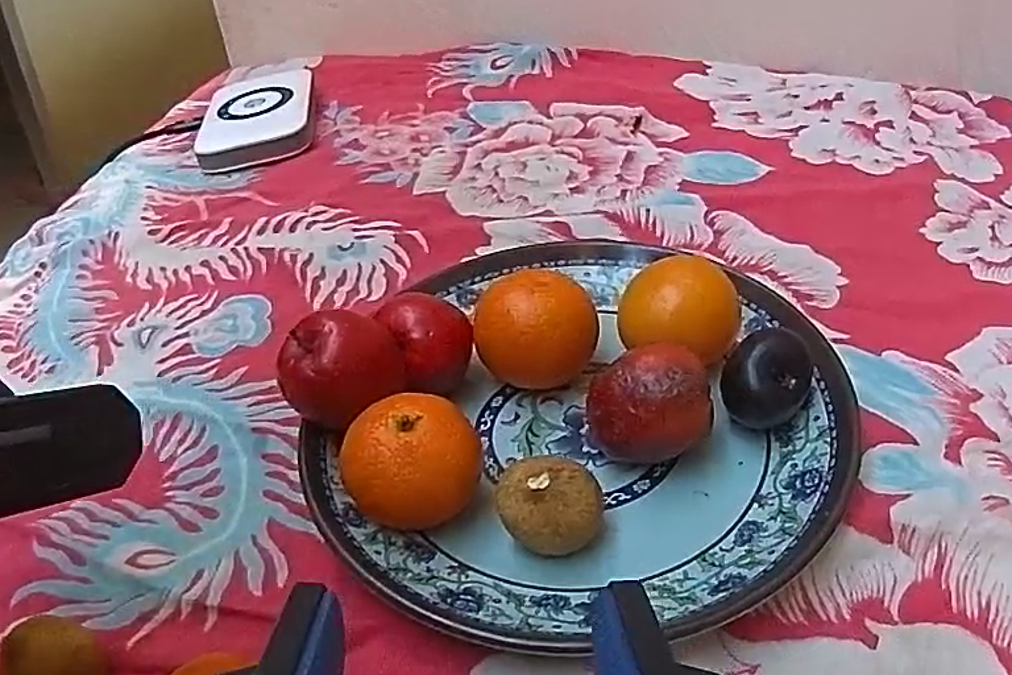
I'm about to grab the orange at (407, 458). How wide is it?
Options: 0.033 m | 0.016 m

0.033 m

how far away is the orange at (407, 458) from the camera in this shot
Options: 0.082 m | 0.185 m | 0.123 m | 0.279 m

0.185 m

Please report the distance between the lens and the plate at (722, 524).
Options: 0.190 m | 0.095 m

0.190 m

